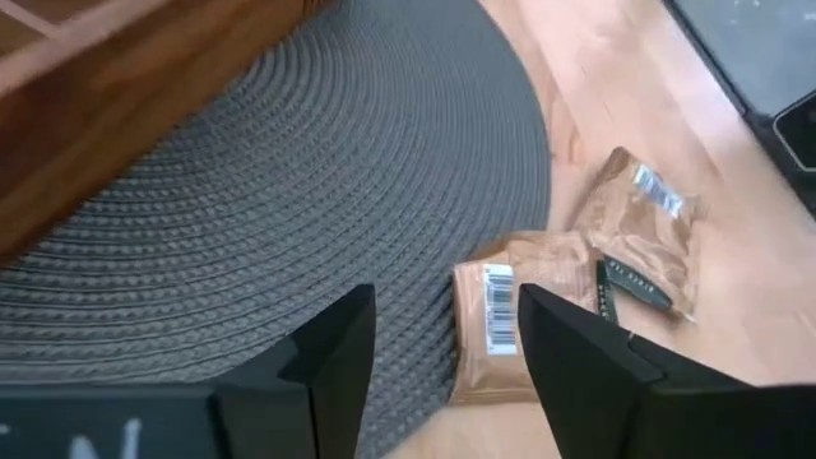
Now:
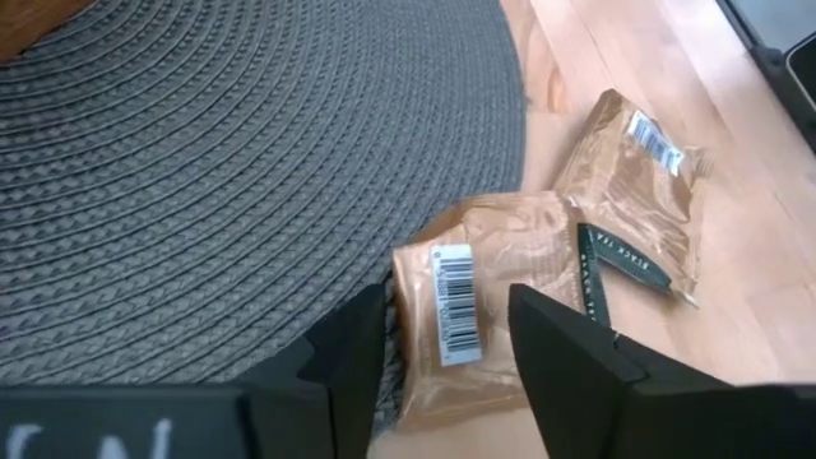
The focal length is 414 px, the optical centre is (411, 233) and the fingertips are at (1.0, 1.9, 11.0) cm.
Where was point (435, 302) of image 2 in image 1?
[484, 306]
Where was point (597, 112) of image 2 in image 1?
[609, 165]
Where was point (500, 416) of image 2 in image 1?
[532, 402]
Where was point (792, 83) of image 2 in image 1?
[779, 143]
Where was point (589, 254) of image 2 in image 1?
[605, 282]
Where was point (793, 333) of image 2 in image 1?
[784, 352]
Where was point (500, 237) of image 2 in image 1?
[535, 263]
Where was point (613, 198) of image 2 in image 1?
[623, 233]
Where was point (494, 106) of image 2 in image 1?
[525, 159]
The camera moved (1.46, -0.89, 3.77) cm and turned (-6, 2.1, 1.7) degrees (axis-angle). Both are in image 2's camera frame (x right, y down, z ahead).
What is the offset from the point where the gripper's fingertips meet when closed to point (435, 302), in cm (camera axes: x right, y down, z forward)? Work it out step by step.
Match in image 1: (484, 306)
Lens distortion: small
Corrected for the turn = (484, 306) rotated by (6, -2.1, -1.7) degrees = (469, 260)
Parallax in y = 260 - 302 = -42 px
Pixels from centre = 260 - 233 = 27 px
Depth = (focal length * move down - pixels from centre * move ahead) / parallax = (414 * (-0.89) - 27 * 3.77) / (-42) = (-368.46 - 101.79) / (-42) = -470.25 / (-42) = 11.2 cm
Right of the camera = (x - centre x) * depth / focal length = (435 - 411) * 11.2 / 414 = 0.6 cm
Down from the camera = (y - centre y) * depth / focal length = (302 - 233) * 11.2 / 414 = 1.9 cm
From the fingertips = (right, down, depth) - fingertips = (0.6, 1.9, 11.2) - (1.0, 1.9, 11.0) = (-0.4, 0.0, 0.2) cm
Between the fingers? yes
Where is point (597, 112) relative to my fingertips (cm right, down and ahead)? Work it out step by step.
Match in image 1: (609, 165)
Lens distortion: small
Corrected for the turn = (609, 165) rotated by (6, -2.1, -1.7) degrees = (592, 115)
Parallax in x = 592 - 597 = -5 px, too small to triangulate
Depth ≈ 17.0 cm
Right of the camera = (x - centre x) * depth / focal length = (597 - 411) * 17.0 / 414 = 7.6 cm
Down from the camera = (y - centre y) * depth / focal length = (112 - 233) * 17.0 / 414 = -5.0 cm
From the fingertips = (right, down, depth) - fingertips = (7.6, -5.0, 17.0) - (1.0, 1.9, 11.0) = (6.6, -6.9, 6.0) cm
Between the fingers? no
